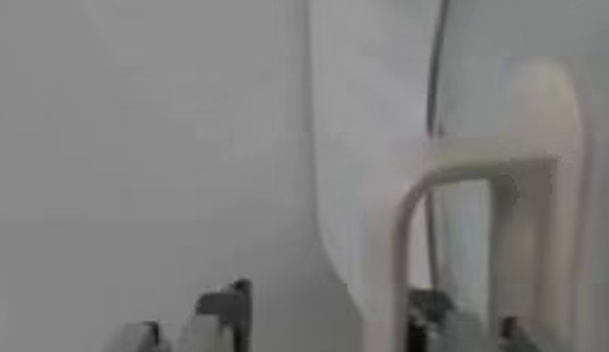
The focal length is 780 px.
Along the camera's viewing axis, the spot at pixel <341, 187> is 54.8 cm out.
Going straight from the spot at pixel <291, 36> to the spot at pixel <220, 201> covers 14.1 cm.
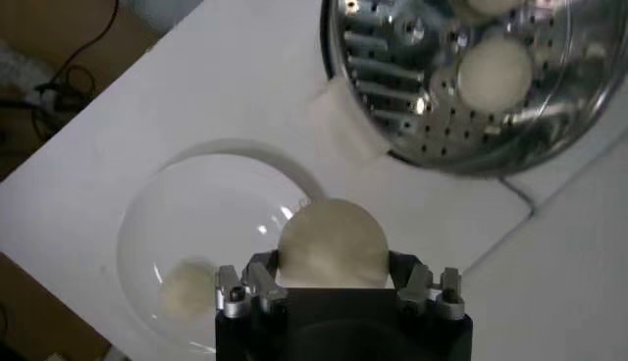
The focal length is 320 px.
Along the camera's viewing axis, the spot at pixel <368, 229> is 23.4 cm out.
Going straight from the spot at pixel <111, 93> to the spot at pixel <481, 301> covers 68.3 cm.
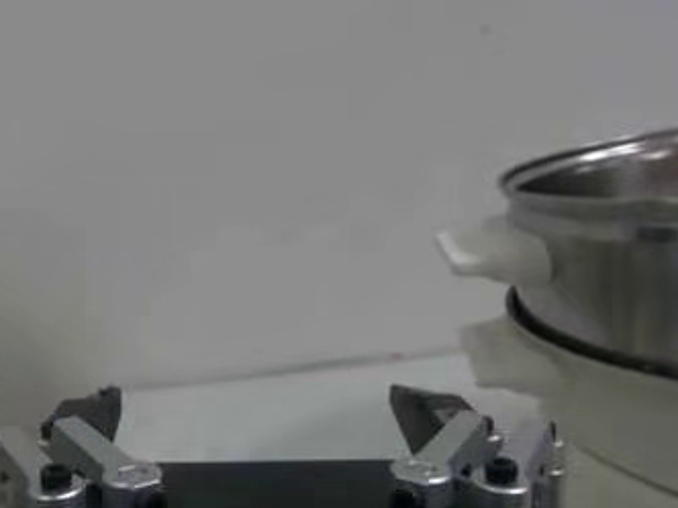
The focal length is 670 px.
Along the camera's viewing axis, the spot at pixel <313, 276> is 73.4 cm out.
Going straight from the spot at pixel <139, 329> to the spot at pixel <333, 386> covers 22.7 cm.
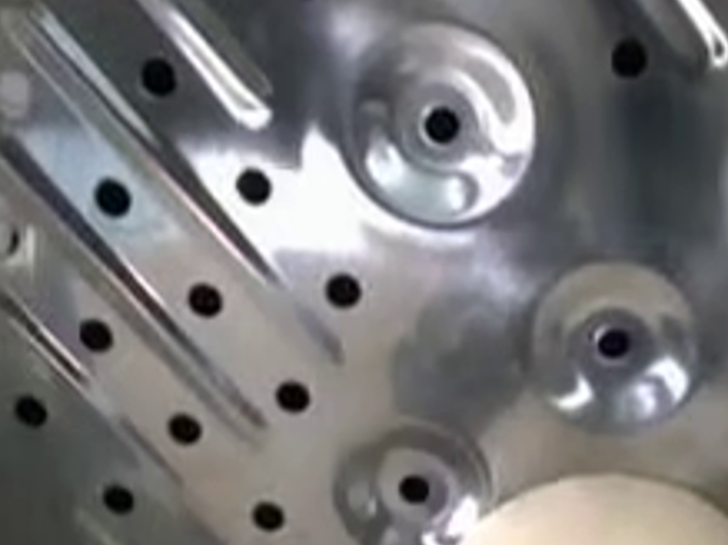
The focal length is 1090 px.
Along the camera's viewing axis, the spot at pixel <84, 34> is 21.0 cm out.
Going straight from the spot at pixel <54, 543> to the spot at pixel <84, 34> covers 10.2 cm.
